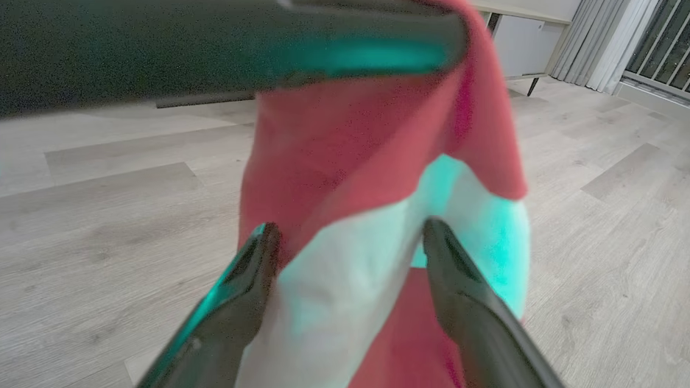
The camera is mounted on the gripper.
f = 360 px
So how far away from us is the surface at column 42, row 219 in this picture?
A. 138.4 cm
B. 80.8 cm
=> B
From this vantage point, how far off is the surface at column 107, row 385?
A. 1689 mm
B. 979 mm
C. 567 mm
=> C
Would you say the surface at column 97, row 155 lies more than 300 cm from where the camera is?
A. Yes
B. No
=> B
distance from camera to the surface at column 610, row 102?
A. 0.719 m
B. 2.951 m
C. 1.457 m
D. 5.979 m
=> B
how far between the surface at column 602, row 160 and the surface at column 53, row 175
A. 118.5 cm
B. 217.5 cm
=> B
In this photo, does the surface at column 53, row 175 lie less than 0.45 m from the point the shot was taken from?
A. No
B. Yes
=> A
